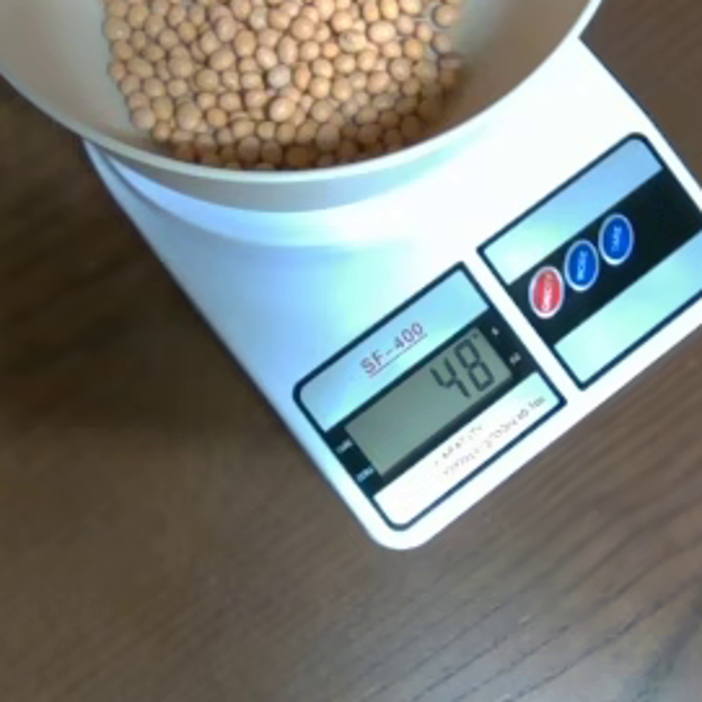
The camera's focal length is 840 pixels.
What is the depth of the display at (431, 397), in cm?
25.8
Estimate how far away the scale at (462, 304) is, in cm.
27.0
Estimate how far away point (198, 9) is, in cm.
24.5
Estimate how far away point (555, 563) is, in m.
0.267
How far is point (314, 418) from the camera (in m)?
0.254
